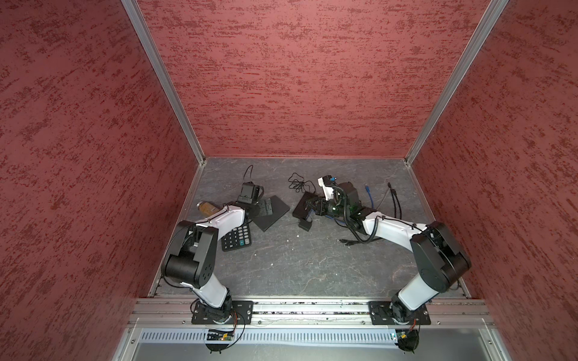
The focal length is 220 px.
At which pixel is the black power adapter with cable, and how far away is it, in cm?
(296, 181), 113.1 cm
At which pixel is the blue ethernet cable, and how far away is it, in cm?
(366, 186), 111.4 cm
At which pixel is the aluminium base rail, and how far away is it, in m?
(268, 314), 0.765 m
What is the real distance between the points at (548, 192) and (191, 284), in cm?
92.9
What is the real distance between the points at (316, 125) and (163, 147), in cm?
70.4
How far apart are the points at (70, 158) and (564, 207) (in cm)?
124.7
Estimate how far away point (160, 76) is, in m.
0.89
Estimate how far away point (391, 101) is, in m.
1.01
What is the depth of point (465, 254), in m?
0.48
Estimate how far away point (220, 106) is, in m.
1.02
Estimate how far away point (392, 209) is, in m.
1.03
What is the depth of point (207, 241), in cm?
47.4
